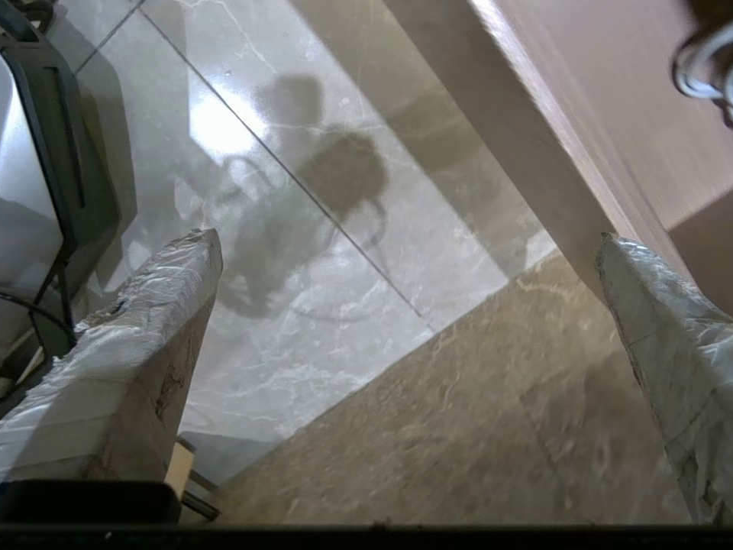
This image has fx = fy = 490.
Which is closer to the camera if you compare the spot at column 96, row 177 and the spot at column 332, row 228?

spot at column 96, row 177

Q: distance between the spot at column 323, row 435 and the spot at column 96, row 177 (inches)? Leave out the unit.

17.7

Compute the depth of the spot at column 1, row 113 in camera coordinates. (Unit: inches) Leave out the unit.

13.5

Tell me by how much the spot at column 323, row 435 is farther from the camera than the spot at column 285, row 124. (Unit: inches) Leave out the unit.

6.7

